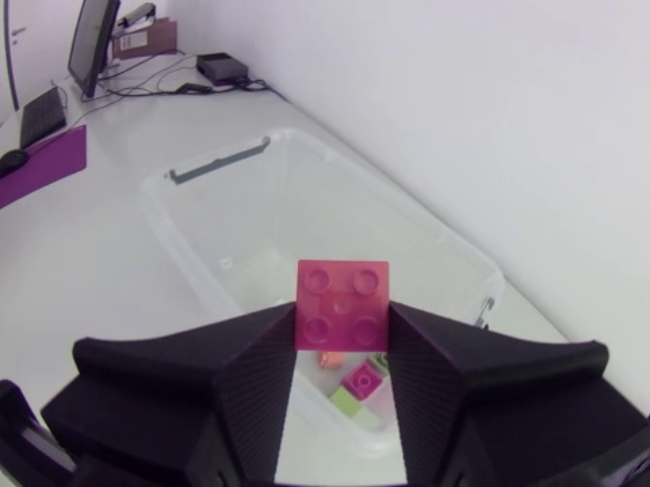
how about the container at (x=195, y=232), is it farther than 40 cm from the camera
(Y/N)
N.

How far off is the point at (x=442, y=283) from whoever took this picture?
Roughly 27.2 cm.

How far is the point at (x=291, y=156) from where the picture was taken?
Roughly 33.9 cm.

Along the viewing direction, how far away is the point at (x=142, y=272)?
Roughly 37.1 cm.

